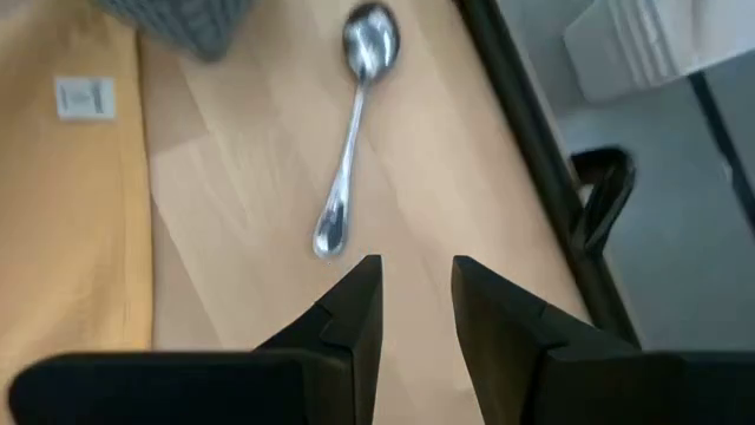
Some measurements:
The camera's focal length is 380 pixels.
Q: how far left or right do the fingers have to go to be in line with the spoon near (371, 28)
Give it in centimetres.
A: Left: 1.4 centimetres
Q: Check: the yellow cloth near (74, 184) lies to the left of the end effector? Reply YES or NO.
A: YES
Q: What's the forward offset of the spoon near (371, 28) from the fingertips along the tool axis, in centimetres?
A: 19.0 centimetres
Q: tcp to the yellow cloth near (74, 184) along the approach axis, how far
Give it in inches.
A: 4.4 inches
